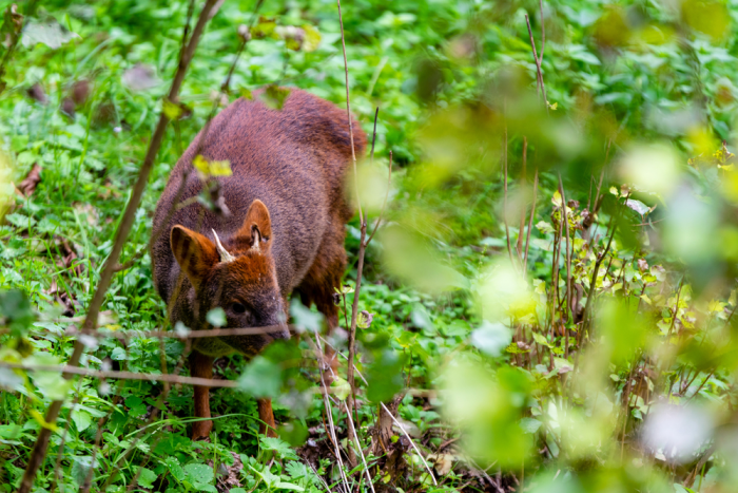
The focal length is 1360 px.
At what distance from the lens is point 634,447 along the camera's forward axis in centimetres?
577

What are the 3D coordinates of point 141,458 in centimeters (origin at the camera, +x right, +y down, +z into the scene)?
(-99, 93, 595)

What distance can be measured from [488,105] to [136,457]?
408 centimetres

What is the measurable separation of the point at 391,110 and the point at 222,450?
611cm

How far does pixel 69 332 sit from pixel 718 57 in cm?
756

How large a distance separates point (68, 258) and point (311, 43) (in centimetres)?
495

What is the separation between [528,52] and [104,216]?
3.13 meters

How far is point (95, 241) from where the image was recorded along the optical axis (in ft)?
28.6

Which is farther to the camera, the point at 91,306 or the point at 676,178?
the point at 91,306

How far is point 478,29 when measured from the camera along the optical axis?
7.52ft

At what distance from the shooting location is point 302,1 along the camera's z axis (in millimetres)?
14836

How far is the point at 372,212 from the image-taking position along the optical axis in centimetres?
816

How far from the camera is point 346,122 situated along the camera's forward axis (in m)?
9.16

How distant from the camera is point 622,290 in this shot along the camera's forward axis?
587 centimetres

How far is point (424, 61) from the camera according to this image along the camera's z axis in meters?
2.42

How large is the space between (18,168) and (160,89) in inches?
97.5

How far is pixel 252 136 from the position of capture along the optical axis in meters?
8.07

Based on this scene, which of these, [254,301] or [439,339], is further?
[439,339]

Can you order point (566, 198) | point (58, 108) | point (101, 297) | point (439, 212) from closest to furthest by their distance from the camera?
point (439, 212)
point (101, 297)
point (566, 198)
point (58, 108)

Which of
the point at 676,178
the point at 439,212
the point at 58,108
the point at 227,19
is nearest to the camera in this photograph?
the point at 676,178

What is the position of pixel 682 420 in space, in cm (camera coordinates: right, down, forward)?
(45, 25, 197)

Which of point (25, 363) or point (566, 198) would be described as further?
point (566, 198)

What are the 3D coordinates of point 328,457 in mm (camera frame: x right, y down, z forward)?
(-208, 1079, 6949)
